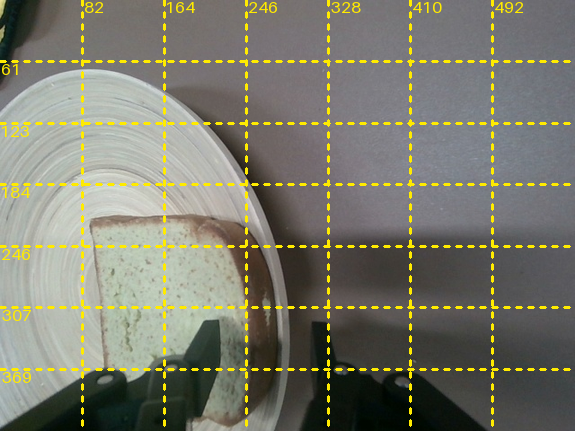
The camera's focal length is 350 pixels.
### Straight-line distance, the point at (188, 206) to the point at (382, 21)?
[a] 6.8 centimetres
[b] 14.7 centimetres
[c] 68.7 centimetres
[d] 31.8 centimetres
[b] 14.7 centimetres

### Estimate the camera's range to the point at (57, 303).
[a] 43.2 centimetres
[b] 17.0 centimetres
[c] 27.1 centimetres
[c] 27.1 centimetres

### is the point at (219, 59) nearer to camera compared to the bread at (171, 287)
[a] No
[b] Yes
[a] No

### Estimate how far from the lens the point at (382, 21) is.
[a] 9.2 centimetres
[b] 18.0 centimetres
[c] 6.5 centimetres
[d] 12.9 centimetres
[b] 18.0 centimetres

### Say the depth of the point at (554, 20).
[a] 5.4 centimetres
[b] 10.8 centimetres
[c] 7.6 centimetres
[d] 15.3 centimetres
[d] 15.3 centimetres

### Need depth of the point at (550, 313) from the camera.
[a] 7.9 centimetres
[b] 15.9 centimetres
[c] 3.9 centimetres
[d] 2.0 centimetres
[b] 15.9 centimetres

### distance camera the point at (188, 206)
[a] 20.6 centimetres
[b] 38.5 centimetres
[a] 20.6 centimetres

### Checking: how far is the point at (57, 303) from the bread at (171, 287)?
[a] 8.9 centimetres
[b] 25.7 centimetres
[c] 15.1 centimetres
[c] 15.1 centimetres

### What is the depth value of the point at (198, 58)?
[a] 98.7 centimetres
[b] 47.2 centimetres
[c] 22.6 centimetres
[c] 22.6 centimetres

